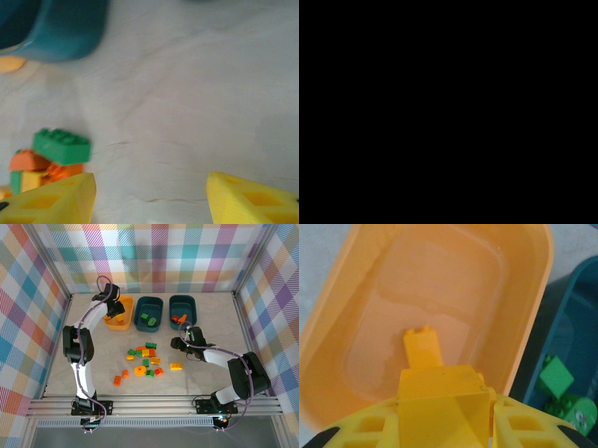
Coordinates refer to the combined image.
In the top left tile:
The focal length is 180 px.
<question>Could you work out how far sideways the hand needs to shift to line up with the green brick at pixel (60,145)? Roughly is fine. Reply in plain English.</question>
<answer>The left/right displacement of the green brick at pixel (60,145) relative to the tool tip is 8 cm to the left.</answer>
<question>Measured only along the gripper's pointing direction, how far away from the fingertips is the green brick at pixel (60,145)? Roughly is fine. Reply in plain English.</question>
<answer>To be level with the green brick at pixel (60,145), the gripper must still advance 7 cm.</answer>
